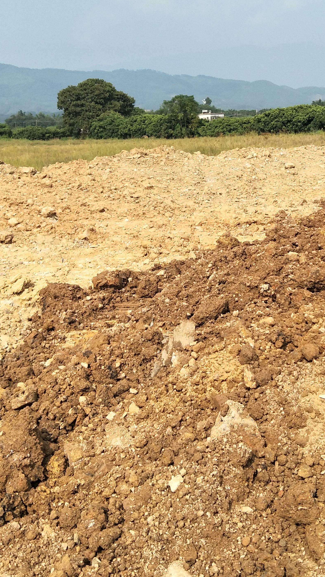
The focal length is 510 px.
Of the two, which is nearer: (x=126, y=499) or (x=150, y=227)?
(x=126, y=499)

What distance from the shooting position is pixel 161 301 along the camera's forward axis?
5275 mm

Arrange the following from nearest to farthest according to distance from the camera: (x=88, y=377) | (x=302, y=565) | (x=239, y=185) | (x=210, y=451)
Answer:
(x=302, y=565) → (x=210, y=451) → (x=88, y=377) → (x=239, y=185)

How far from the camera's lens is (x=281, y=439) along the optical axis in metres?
3.48

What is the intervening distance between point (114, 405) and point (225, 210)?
5978 mm

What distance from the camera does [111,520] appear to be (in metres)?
3.26

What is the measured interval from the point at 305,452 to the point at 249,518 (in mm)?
553

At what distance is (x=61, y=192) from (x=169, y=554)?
29.4 ft

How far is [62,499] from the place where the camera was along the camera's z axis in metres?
3.51

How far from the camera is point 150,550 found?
308 centimetres

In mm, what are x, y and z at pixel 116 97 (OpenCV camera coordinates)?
(-3938, -16336, 42355)

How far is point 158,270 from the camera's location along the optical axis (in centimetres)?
633

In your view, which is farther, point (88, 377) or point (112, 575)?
point (88, 377)

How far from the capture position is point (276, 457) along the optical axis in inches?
134

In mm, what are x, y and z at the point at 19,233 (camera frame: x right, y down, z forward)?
(-2266, -891, 8268)

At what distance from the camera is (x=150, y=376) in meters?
4.35

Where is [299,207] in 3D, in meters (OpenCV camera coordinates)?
(2.43, -1.44, 8.79)

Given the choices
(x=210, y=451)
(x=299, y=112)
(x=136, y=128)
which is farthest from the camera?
(x=136, y=128)

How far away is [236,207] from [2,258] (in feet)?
14.5

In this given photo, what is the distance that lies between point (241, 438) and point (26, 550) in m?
1.40

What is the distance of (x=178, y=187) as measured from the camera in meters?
11.4

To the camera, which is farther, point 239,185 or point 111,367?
point 239,185

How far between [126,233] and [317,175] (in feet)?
18.5
